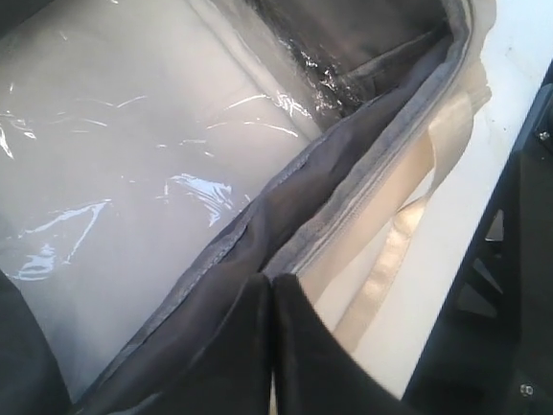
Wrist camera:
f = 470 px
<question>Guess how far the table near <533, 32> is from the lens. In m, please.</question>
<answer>~0.583 meters</answer>
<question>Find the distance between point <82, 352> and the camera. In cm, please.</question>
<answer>~25.5 centimeters</answer>
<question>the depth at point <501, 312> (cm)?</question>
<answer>~60.3 centimeters</answer>
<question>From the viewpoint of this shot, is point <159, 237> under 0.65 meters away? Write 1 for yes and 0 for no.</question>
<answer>1</answer>
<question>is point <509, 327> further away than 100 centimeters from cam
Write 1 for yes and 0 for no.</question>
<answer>0</answer>
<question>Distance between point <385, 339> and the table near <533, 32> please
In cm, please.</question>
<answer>~44.8 centimeters</answer>
